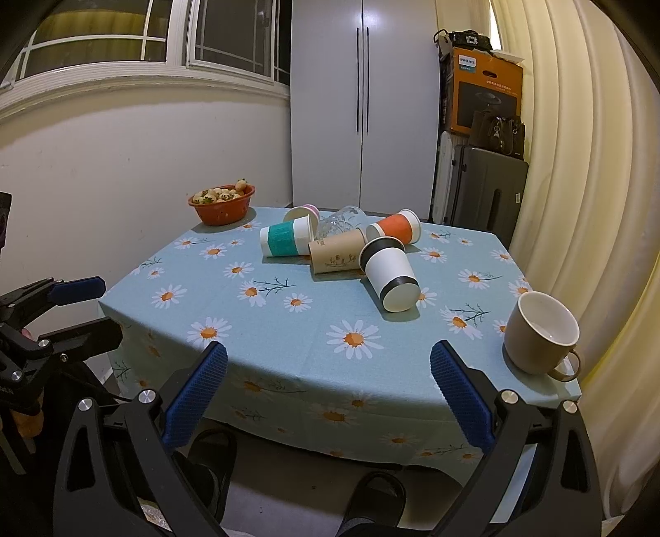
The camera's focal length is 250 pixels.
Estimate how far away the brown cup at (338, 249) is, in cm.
39.9
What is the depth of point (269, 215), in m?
0.652
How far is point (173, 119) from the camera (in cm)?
66.5
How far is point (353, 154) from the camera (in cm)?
156.3
